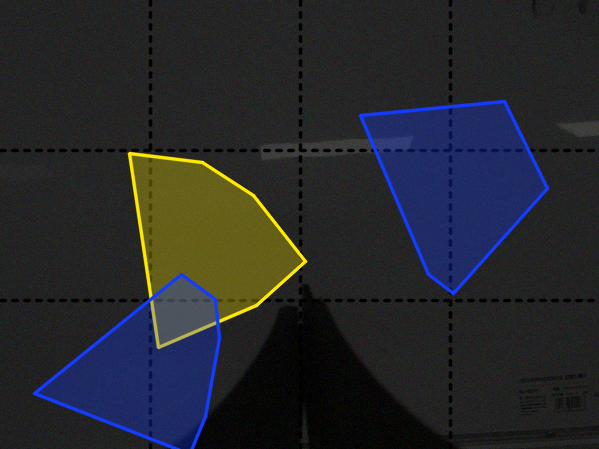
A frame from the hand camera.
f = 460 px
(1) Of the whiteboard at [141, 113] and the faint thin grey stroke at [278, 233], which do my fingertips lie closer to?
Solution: the faint thin grey stroke
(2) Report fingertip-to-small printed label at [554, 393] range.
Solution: ~29.1 cm
